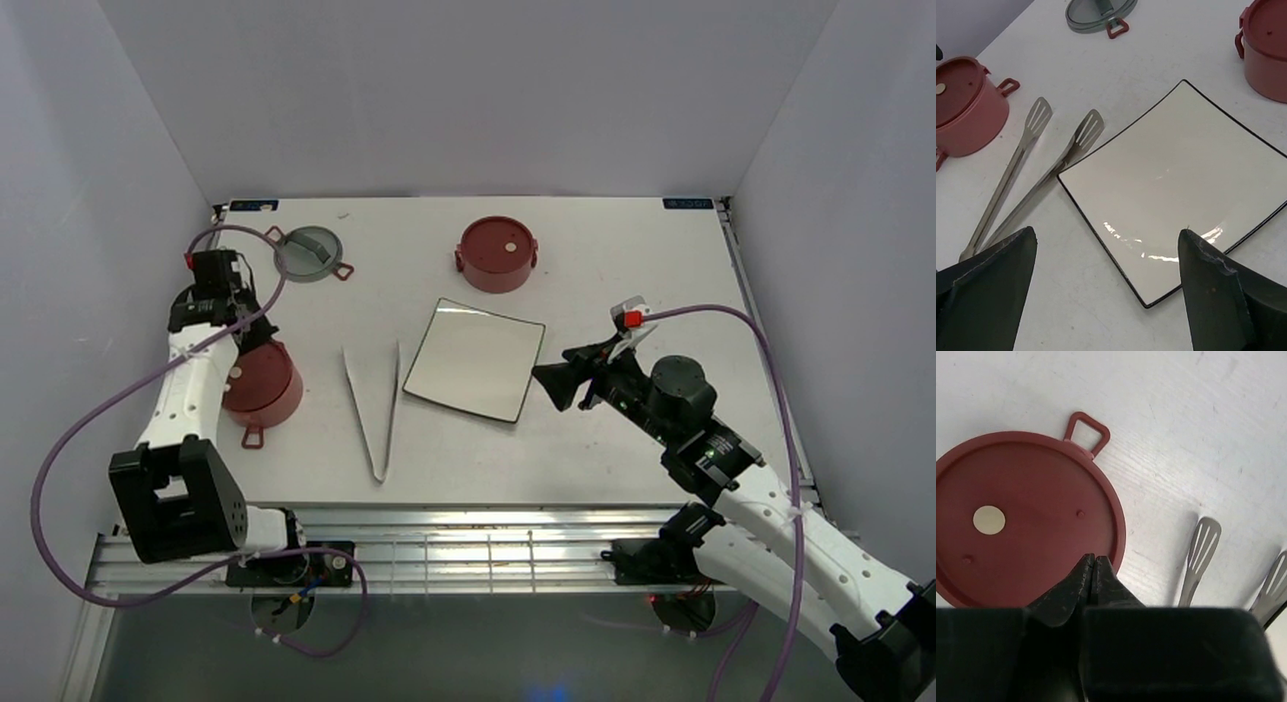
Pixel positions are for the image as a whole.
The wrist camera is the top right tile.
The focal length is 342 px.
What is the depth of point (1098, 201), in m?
0.412
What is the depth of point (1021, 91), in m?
0.605
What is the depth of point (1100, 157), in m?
0.442
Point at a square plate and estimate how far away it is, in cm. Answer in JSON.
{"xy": [1189, 173], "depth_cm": 39.2}
